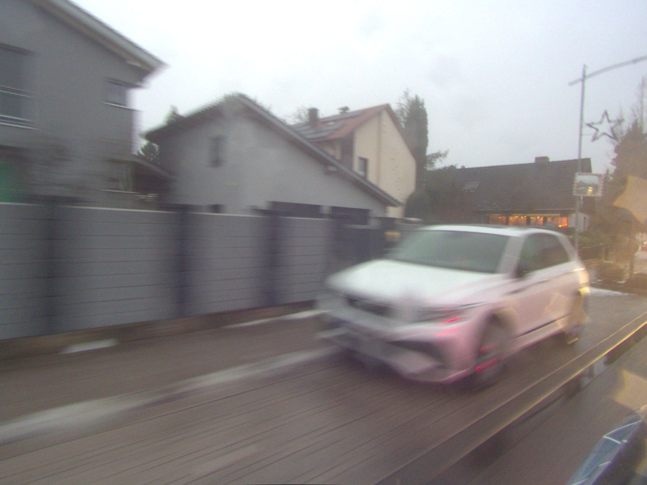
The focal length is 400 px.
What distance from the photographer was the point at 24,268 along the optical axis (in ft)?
13.0

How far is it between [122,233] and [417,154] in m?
29.6

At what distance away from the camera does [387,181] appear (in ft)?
94.3

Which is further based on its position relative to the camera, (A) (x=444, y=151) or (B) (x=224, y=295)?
(A) (x=444, y=151)

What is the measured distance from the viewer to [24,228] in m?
3.95

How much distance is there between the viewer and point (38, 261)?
4.05 metres

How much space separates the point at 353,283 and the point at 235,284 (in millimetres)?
2109

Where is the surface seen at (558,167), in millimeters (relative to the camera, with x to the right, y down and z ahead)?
(20207, -6223, 36242)

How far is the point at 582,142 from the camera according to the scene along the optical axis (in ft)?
59.2

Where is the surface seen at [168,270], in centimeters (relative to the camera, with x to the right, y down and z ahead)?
(-201, 35, 506)

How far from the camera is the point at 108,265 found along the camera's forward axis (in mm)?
4555

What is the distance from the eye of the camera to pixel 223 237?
5.63 meters

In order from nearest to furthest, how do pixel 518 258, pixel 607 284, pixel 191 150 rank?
1. pixel 518 258
2. pixel 607 284
3. pixel 191 150

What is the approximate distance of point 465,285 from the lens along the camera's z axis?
406cm

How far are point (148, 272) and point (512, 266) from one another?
4265 millimetres

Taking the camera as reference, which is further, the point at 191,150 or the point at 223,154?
the point at 191,150

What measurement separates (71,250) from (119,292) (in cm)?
72

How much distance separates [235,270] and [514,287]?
3.58 metres

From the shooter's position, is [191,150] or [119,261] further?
[191,150]

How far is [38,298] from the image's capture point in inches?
159

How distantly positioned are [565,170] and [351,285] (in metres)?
37.4

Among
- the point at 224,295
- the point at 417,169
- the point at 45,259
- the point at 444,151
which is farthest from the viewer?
the point at 444,151

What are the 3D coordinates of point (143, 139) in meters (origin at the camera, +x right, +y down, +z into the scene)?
(-2.47, -1.37, 5.34)
